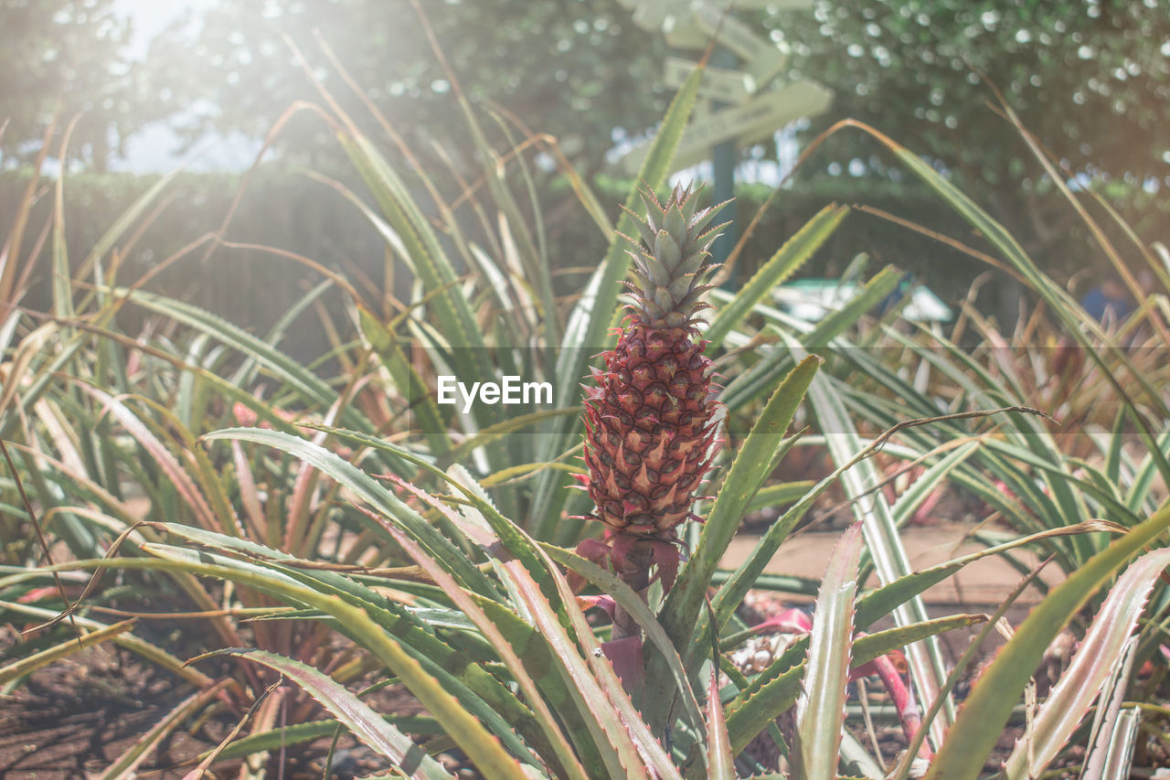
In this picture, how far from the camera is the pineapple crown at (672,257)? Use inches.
24.8 in.
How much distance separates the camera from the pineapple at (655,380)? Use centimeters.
61.8 cm.
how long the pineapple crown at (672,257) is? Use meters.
0.098 m.
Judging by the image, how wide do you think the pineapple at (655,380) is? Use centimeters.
8.1 cm.
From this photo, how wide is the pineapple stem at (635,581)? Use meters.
0.026 m.
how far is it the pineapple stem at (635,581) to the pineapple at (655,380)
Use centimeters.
16.1 cm.
